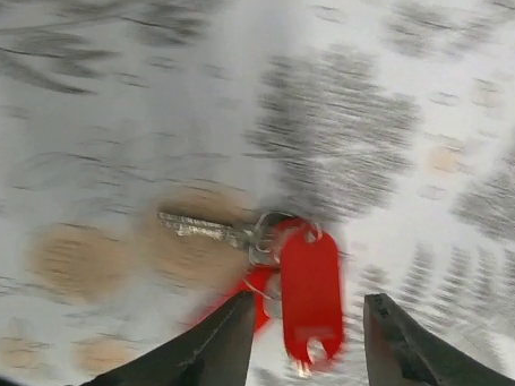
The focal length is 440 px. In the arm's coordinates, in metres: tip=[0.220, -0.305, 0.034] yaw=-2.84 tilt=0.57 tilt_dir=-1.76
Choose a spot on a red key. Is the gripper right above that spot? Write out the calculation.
Red key: at (308, 256)
Spot straight below the gripper: (303, 298)
Error right in the picture ≈ 0.004 m
Error up in the picture ≈ 0.012 m
Picture right, in the arm's axes = (cos(yaw), sin(yaw)) = (cos(-2.84), sin(-2.84)) = (-0.955, -0.297)
Picture up, in the arm's axes = (-sin(yaw), cos(yaw)) = (0.297, -0.955)
Move = error right × picture right + error up × picture up = 0.004 × (-0.955, -0.297) + 0.012 × (0.297, -0.955) = (0.000, -0.013) m
Goal = tip + move = (0.220, -0.305) + (0.000, -0.013) = (0.220, -0.318) m
Distance to move = √(0.000² + (-0.013)²) = 0.013 m
Lined up (within 0.02 m)? 0.013 < 0.02, so yes
